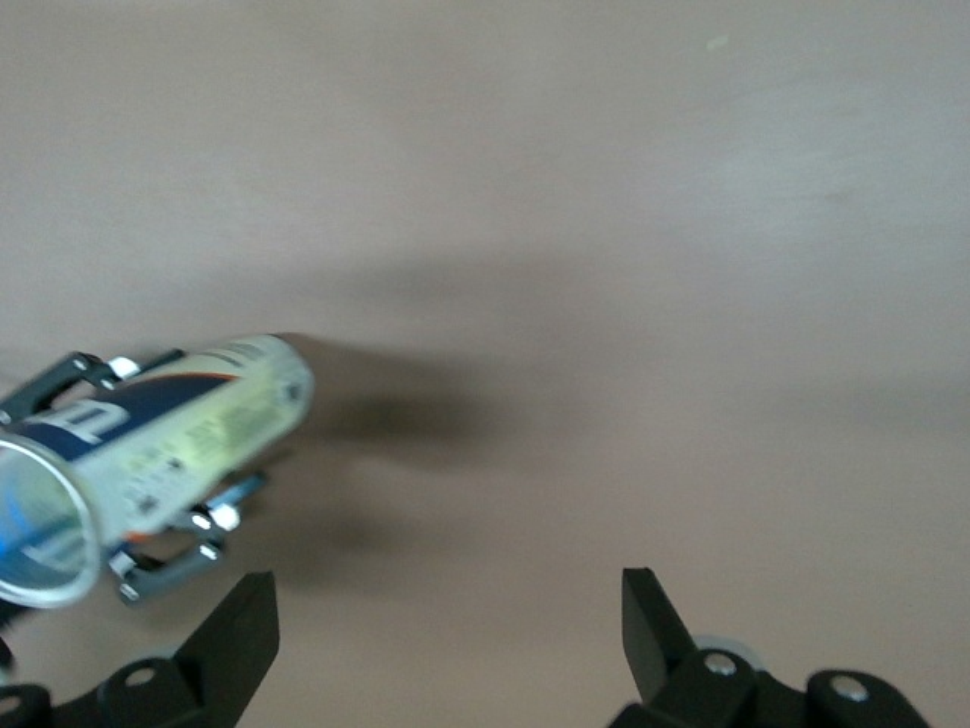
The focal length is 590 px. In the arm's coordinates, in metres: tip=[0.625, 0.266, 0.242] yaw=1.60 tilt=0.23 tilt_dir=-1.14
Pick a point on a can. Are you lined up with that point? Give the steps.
Can: pixel (102, 469)
Where the gripper would land: (545, 381)
Offset right in the picture ≈ -0.163 m
Offset up in the picture ≈ 0.003 m
Picture right, in the arm's axes = (cos(yaw), sin(yaw)) = (cos(1.60), sin(1.60)) = (-0.029, 1.000)
Picture up, in the arm's axes = (-sin(yaw), cos(yaw)) = (-1.000, -0.029)
Move = offset right × picture right + offset up × picture up = -0.163 × (-0.029, 1.000) + 0.003 × (-1.000, -0.029) = (0.002, -0.163) m
Goal = tip + move = (0.625, 0.266) + (0.002, -0.163) = (0.627, 0.103) m
Distance to move = √(0.002² + (-0.163)²) = 0.163 m
Lined up (within 0.02 m)? 0.163 ≥ 0.02, so no
